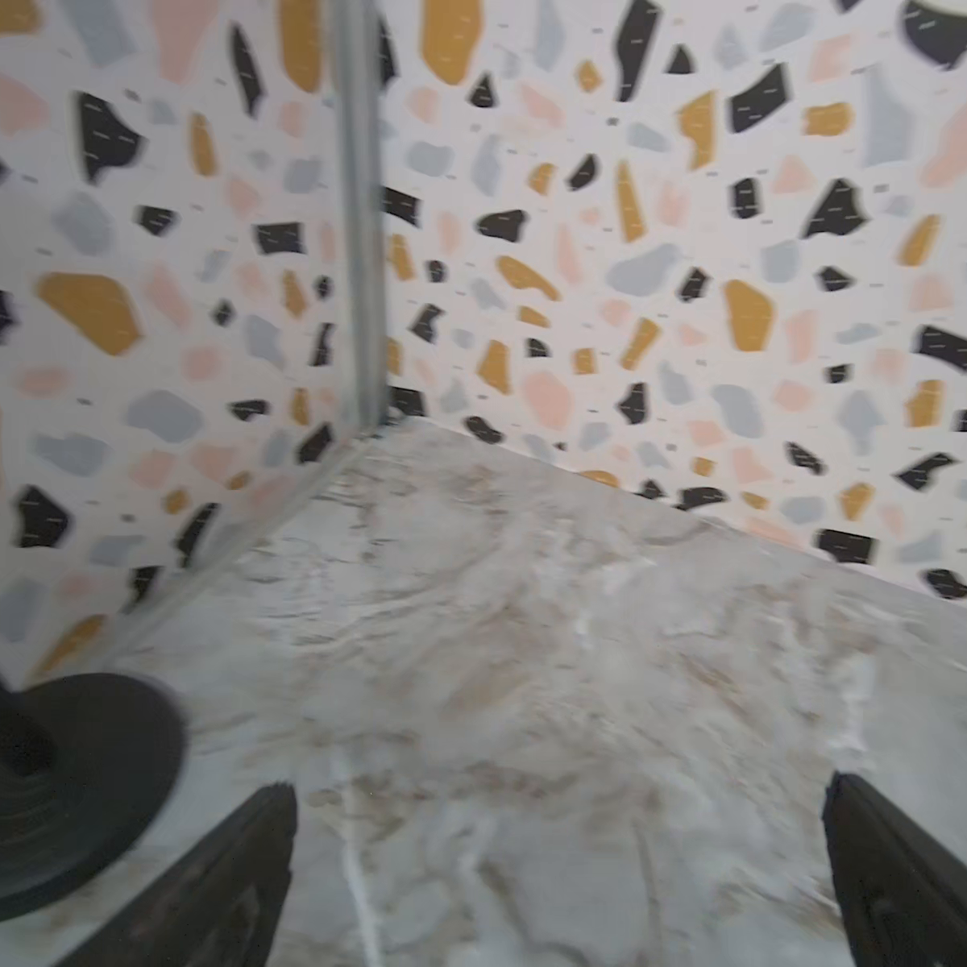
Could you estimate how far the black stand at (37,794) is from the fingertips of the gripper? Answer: 310 millimeters
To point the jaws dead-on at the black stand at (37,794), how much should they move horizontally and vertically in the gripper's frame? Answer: 250 millimeters to the left, 146 millimeters down
